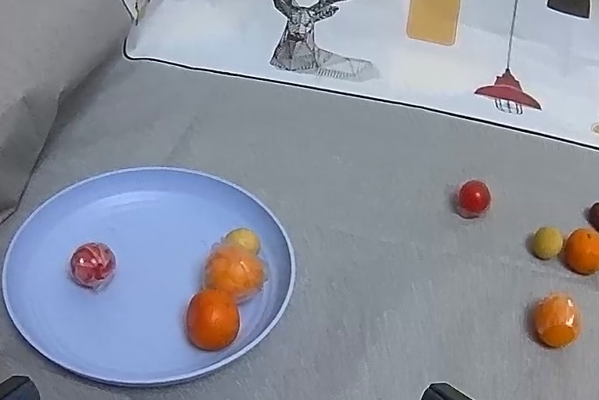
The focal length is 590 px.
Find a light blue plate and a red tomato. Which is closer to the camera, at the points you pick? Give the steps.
Light blue plate: pixel (48, 302), depth: about 38.9 cm
Red tomato: pixel (474, 198), depth: about 46.1 cm
Depths: 38.9 < 46.1
Answer: light blue plate
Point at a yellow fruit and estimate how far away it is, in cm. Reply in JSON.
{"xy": [545, 242], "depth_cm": 42.9}
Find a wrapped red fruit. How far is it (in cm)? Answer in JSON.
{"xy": [92, 264], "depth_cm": 38.7}
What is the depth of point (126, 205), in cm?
45.6
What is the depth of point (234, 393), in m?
0.351
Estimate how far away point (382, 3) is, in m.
0.648
